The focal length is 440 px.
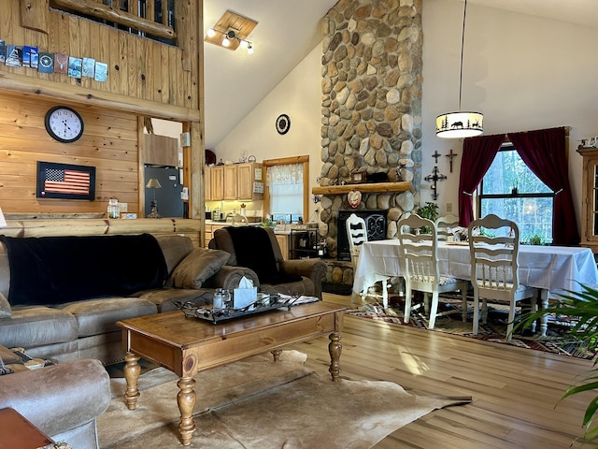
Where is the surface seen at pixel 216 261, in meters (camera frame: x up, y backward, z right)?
(-0.31, -3.73, -0.71)

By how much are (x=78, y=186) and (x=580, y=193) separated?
19.7ft

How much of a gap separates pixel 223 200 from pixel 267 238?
4.82 m

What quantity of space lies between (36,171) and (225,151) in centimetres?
517

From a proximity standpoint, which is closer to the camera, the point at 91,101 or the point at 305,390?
the point at 305,390

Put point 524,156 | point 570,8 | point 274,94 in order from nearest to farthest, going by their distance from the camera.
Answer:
point 570,8 < point 524,156 < point 274,94

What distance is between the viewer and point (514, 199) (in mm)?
5992

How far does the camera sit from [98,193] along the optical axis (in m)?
5.21

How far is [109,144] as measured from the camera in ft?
17.4

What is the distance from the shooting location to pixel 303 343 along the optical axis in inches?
152

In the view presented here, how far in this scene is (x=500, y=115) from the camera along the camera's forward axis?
596cm

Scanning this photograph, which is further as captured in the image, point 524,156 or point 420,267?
point 524,156

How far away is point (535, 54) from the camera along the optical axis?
5645mm

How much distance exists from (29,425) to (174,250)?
2941 millimetres

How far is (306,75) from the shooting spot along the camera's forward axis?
8078mm

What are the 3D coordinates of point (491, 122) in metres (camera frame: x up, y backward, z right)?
(1.41, -6.04, 2.67)

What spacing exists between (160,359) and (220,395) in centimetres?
63

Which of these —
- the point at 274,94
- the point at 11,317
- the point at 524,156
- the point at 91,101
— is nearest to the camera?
the point at 11,317

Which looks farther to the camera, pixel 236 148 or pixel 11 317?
pixel 236 148

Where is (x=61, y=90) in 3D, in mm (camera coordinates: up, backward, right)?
(1135, -3699, -2012)

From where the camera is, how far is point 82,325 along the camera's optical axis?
2.93 m

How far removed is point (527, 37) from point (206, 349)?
5.79 m

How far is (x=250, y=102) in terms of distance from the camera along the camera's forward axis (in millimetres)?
8758
